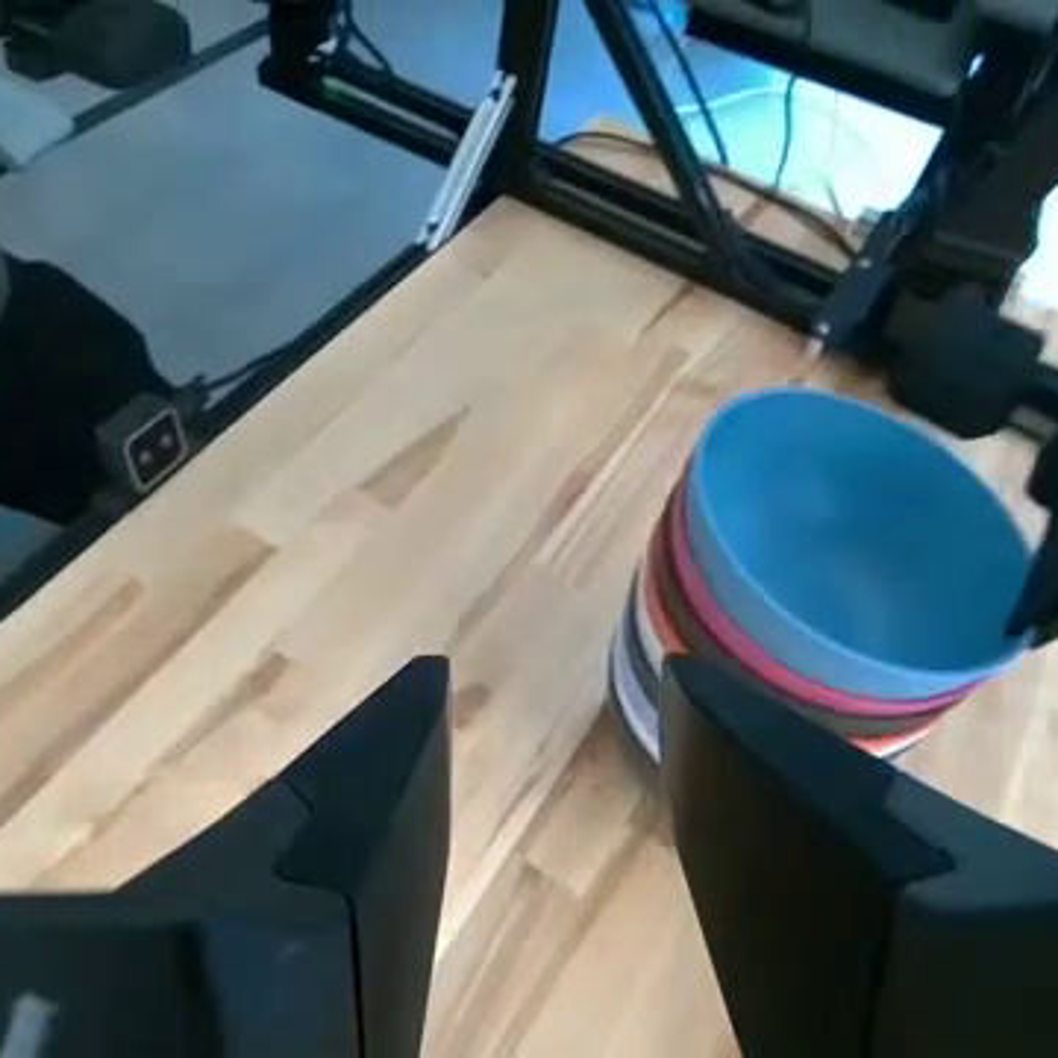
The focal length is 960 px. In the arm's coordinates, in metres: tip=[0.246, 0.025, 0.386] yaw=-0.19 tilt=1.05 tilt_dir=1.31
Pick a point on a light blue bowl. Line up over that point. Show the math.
Light blue bowl: pixel (856, 559)
Going straight down, the gripper lands: below the picture
Offset right in the picture ~ 0.199 m
Offset up in the picture ~ 0.219 m
Picture right, in the arm's axes = (cos(yaw), sin(yaw)) = (cos(-0.19), sin(-0.19)) = (0.982, -0.189)
Picture up, in the arm's axes = (-sin(yaw), cos(yaw)) = (0.189, 0.982)
Move = offset right * picture right + offset up * picture up = 0.199 * (0.982, -0.189) + 0.219 * (0.189, 0.982) = (0.237, 0.177) m
Goal = tip + move = (0.246, 0.025) + (0.237, 0.177) = (0.483, 0.202) m
Length of the move = sqrt(0.237**2 + 0.177**2) = 0.296 m
Lined up before moving (within 0.02 m)? 0.296 >= 0.02, so no
